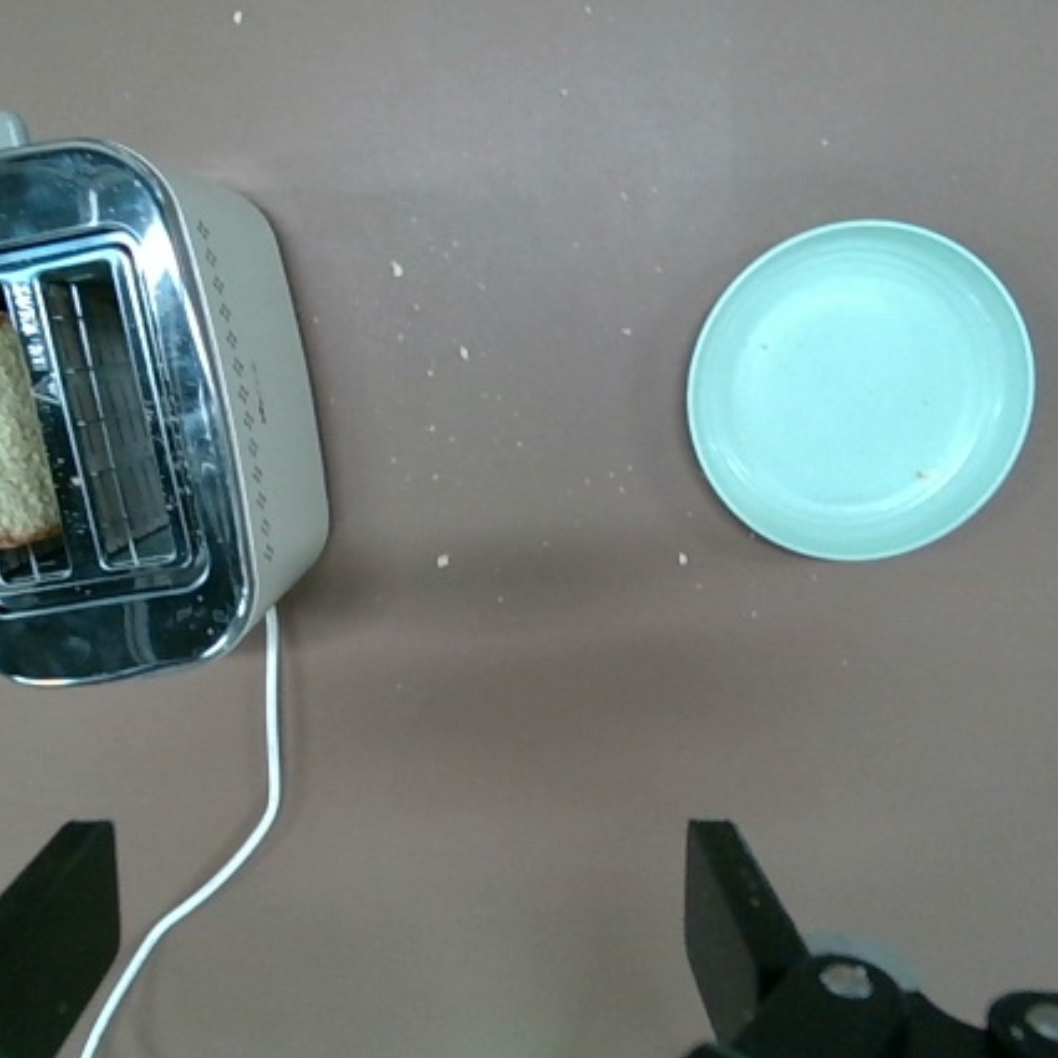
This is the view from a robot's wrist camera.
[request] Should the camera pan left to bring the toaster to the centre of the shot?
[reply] Yes
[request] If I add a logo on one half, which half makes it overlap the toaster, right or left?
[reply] Left
